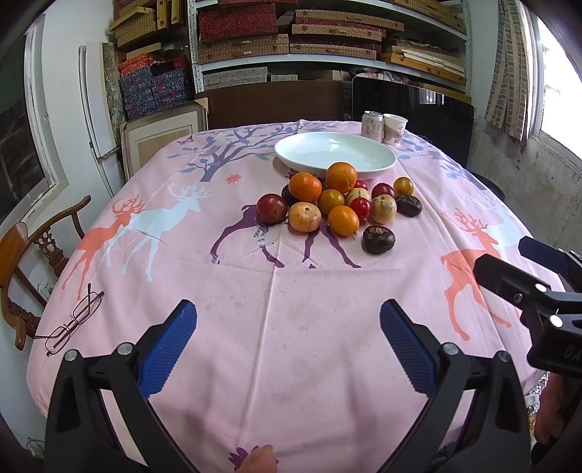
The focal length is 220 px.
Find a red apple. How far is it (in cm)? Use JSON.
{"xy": [382, 187], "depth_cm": 31.2}
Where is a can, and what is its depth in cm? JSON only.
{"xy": [373, 120], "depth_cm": 51.6}
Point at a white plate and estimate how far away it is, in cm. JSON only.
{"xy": [314, 151], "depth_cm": 48.5}
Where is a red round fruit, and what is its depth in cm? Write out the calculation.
Pixel: (271, 206)
Edges: (256, 209), (287, 209)
Apparent size = 287 - 256 = 31 px
Physical size ≈ 4.1 cm
Depth = focal length * physical size / apparent size = 220 * 4.1 / 31 = 29.1 cm
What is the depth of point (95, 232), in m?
0.286
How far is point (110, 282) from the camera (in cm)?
21.7
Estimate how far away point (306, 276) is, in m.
0.233
